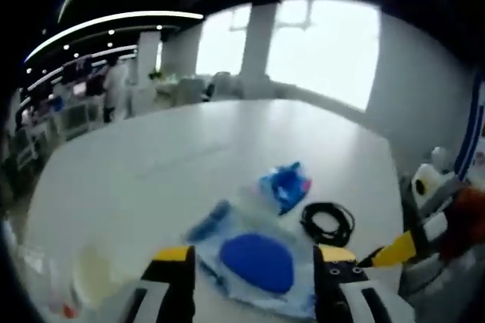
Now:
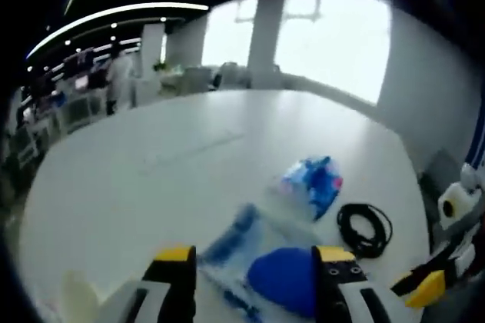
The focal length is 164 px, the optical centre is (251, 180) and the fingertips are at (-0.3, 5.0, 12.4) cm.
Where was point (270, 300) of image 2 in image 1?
[236, 273]
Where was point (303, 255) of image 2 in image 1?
[269, 242]
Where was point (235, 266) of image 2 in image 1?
[210, 245]
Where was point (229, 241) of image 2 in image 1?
[206, 227]
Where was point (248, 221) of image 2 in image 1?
[222, 213]
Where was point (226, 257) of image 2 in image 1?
[203, 238]
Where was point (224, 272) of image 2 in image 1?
[201, 249]
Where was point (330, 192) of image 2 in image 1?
[298, 192]
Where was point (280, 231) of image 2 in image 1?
[250, 222]
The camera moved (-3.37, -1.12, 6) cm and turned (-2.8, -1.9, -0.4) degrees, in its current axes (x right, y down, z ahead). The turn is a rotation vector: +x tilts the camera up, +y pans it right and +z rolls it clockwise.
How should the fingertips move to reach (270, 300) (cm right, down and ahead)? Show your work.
Match in image 1: (236, 273)
Lens distortion: too large to triangulate
Depth by eye ≈ 13.1 cm
Right of the camera ≈ 1.9 cm
Down from the camera ≈ 12.1 cm
Offset = (right, down, depth) - fingertips = (1.9, 12.1, 13.1) - (-0.3, 5.0, 12.4) = (2.2, 7.1, 0.7) cm
Is that point where the fingertips would close? no
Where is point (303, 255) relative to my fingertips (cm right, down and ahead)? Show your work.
Match in image 1: (269, 242)
Lens distortion: too large to triangulate
Depth by eye ≈ 17.2 cm
Right of the camera ≈ 6.1 cm
Down from the camera ≈ 8.9 cm
Offset = (right, down, depth) - fingertips = (6.1, 8.9, 17.2) - (-0.3, 5.0, 12.4) = (6.4, 3.9, 4.8) cm
Is that point where the fingertips would close? no
